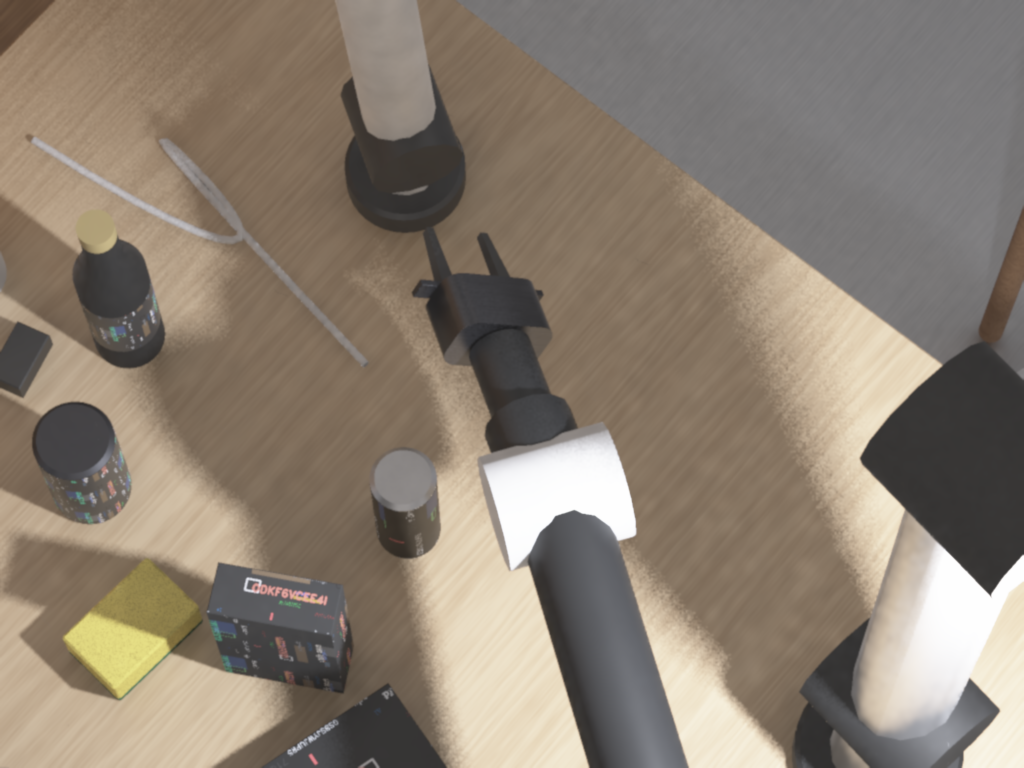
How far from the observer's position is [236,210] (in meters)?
2.72

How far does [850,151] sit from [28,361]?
4.456 feet

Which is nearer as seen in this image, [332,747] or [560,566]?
[560,566]

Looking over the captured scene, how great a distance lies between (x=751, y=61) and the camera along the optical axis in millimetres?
3762

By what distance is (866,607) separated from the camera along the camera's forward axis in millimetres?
2597

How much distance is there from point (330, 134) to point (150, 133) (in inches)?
6.10

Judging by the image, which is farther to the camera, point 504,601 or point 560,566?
point 504,601

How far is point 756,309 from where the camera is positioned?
8.820 ft

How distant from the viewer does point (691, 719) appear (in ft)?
8.42

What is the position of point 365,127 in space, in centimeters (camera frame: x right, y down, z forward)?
(-11.9, -20.9, 260.2)

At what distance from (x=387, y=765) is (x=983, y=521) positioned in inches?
31.64

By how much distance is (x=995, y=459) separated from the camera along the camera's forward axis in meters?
1.81

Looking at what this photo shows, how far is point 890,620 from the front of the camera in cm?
209.9

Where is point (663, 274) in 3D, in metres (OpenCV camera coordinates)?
(0.128, -0.093, 2.700)

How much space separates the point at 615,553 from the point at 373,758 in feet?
1.04

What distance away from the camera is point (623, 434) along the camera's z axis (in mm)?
2650

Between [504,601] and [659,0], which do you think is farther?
[659,0]
